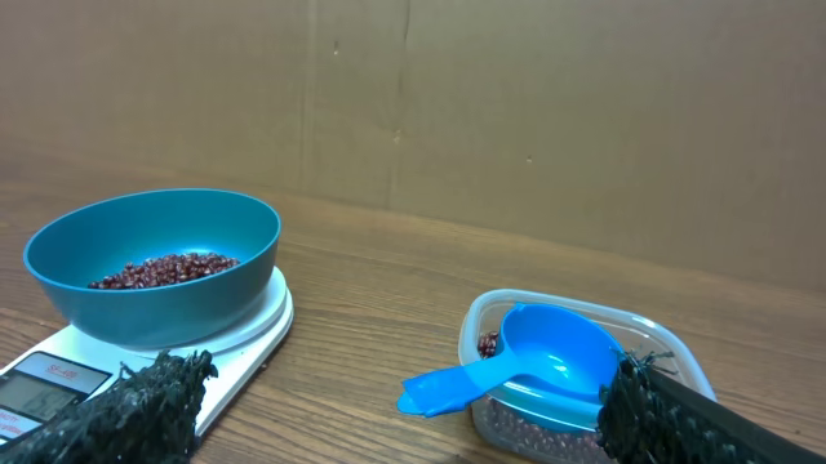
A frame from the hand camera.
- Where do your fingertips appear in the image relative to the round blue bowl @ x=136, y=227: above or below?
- below
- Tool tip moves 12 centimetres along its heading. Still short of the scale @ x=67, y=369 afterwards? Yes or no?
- yes
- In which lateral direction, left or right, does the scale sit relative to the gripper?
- left
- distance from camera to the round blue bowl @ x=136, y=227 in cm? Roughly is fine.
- approximately 37 centimetres
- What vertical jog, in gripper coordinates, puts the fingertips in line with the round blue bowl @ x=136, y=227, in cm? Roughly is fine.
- 8 centimetres down
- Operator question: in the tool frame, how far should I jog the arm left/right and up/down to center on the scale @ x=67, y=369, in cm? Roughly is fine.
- 24 centimetres to the left and 14 centimetres down
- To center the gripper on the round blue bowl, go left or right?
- left
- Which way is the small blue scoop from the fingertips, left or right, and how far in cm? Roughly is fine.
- 11 centimetres to the right
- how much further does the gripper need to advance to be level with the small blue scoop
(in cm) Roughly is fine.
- approximately 18 centimetres
